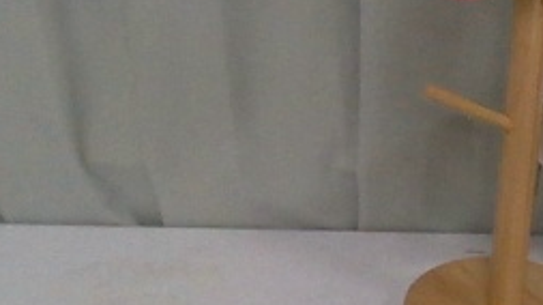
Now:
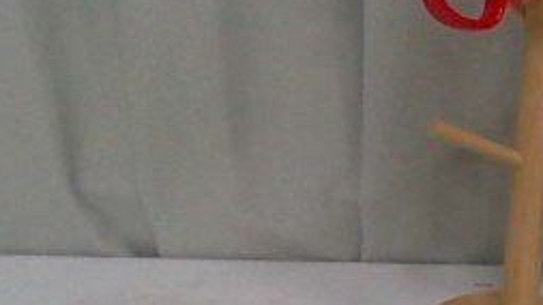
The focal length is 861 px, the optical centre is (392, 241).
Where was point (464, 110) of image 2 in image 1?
[457, 81]
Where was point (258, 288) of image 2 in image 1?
[259, 255]
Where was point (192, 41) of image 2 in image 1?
[196, 14]
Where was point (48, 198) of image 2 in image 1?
[57, 168]
